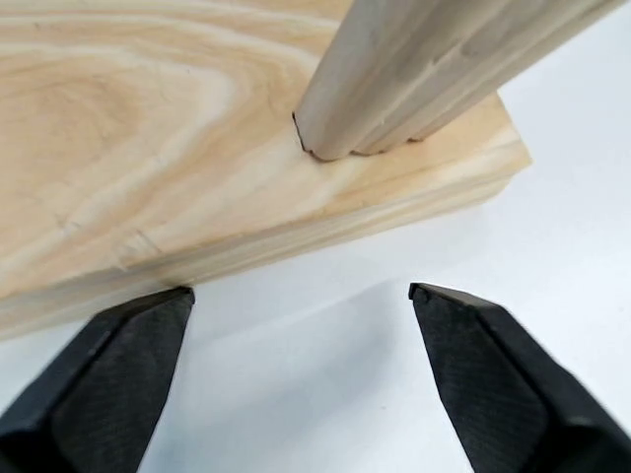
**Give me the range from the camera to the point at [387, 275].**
117 mm

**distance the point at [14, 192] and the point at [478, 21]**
110 mm

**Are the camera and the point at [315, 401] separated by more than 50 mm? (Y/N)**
Y

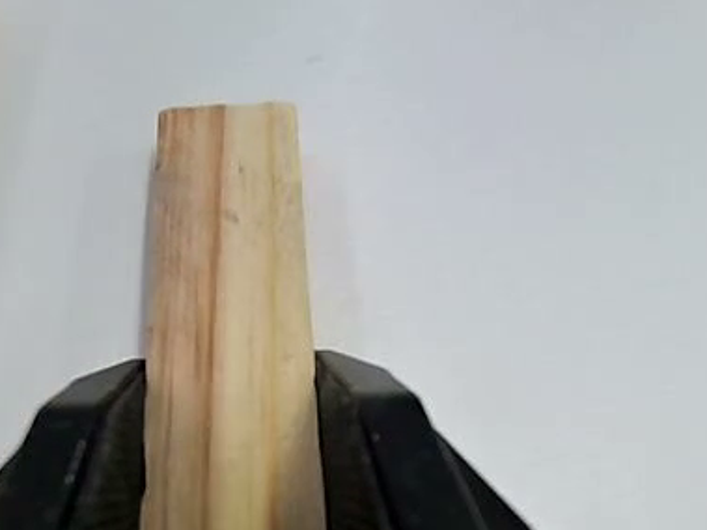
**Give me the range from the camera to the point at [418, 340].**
115 mm

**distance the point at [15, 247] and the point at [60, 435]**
58 mm

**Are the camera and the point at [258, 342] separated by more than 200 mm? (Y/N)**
N

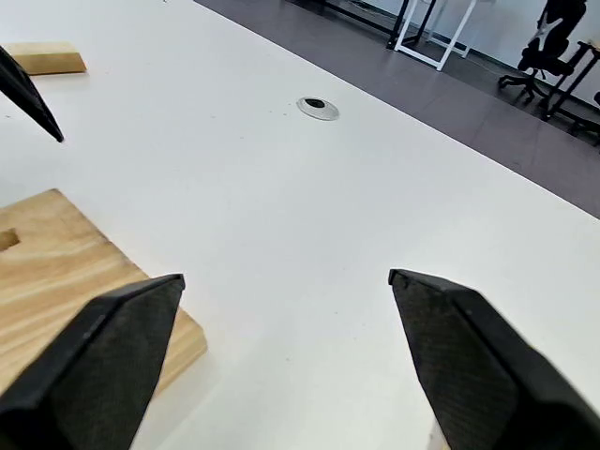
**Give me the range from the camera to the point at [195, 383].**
140 mm

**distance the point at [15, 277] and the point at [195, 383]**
101 mm

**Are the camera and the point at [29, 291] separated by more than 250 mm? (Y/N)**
N

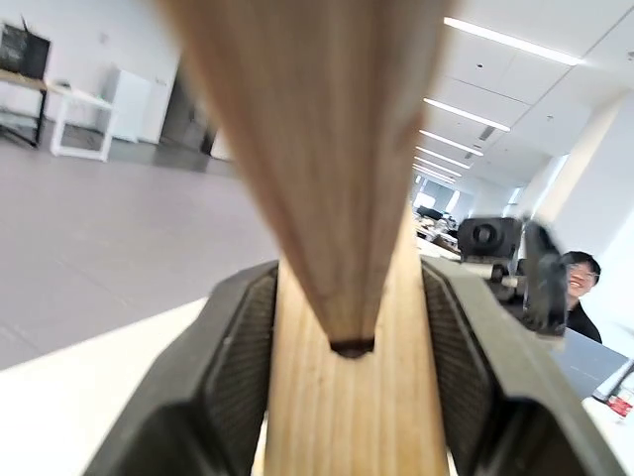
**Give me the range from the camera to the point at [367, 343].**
70 mm

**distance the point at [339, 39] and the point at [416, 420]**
74 mm

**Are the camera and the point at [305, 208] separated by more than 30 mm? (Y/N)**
Y

